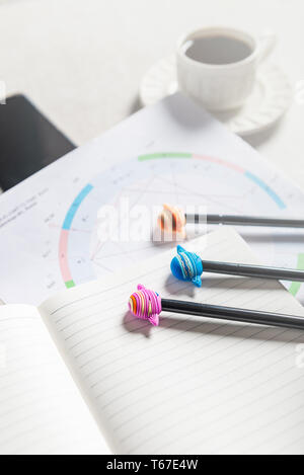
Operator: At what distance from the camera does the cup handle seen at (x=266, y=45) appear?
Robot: About 814 mm from the camera.
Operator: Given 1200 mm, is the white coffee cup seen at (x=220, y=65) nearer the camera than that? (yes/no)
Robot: yes
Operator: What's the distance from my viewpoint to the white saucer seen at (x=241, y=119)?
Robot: Somewhere near 802 mm.
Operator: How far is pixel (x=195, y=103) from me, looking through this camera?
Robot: The camera is 804 mm from pixel (x=195, y=103).
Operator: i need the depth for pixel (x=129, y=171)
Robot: Pixel (x=129, y=171) sits about 763 mm away.
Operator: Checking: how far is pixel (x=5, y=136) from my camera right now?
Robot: The camera is 807 mm from pixel (x=5, y=136).
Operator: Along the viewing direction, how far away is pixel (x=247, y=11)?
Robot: About 940 mm from the camera.
